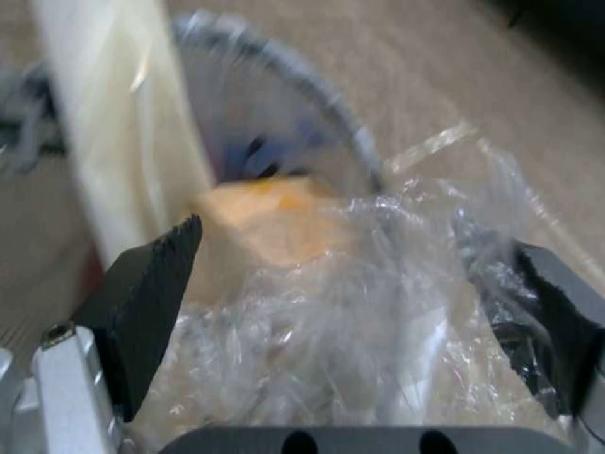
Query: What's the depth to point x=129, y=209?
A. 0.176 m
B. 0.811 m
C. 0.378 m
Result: A
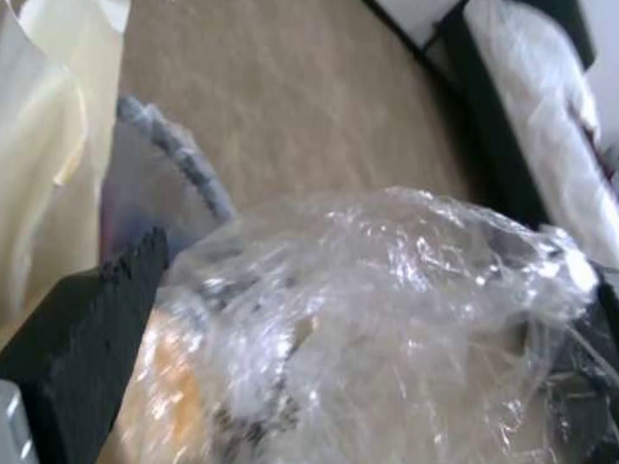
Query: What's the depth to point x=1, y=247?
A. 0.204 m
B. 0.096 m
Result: A
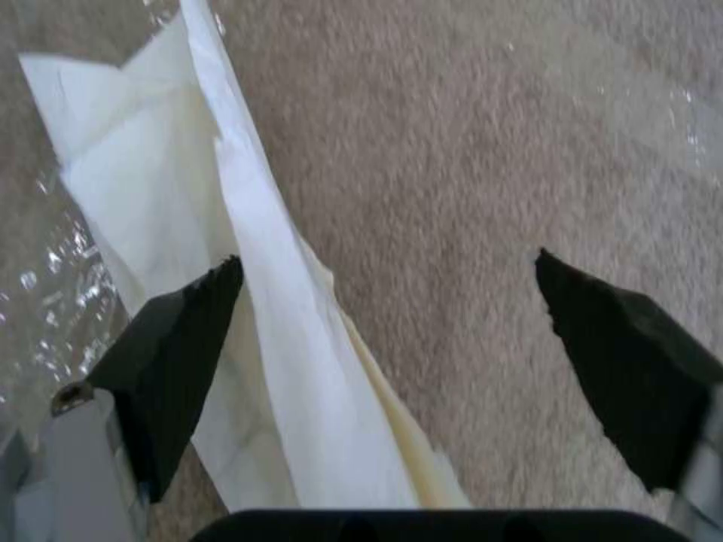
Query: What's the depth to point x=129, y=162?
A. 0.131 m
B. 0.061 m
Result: A
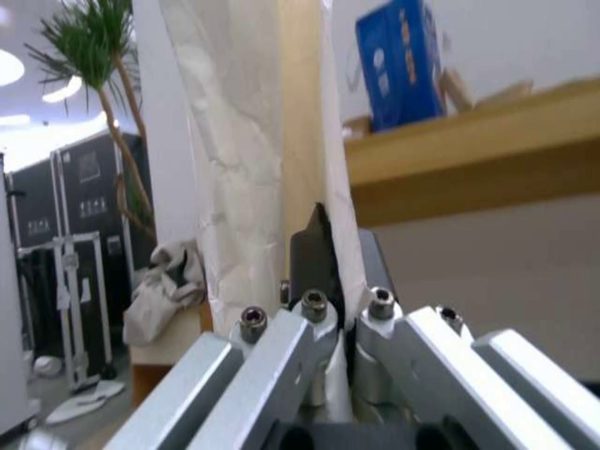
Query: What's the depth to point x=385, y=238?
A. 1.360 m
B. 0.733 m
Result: A
